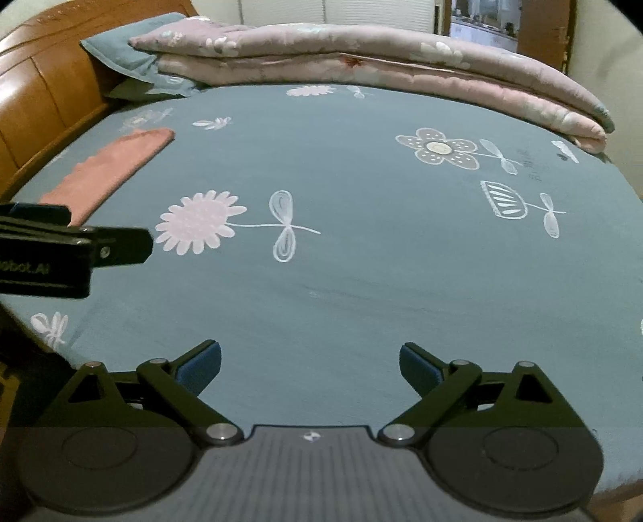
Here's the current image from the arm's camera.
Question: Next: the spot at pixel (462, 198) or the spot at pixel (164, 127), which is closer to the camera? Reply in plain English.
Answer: The spot at pixel (462, 198), I think.

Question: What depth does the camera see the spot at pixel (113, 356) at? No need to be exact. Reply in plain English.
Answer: Roughly 28 centimeters.

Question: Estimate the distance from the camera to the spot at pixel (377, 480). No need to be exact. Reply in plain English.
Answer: Roughly 4 centimeters from the viewpoint.

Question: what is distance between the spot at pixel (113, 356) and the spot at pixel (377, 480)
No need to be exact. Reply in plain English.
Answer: 35 centimeters

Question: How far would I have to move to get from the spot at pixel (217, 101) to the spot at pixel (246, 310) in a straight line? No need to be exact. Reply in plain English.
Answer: 77 centimeters

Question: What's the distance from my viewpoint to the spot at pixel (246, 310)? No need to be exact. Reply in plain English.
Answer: Depth: 31 centimeters.

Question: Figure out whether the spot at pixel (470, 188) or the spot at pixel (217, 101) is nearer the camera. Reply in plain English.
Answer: The spot at pixel (470, 188) sits closer.

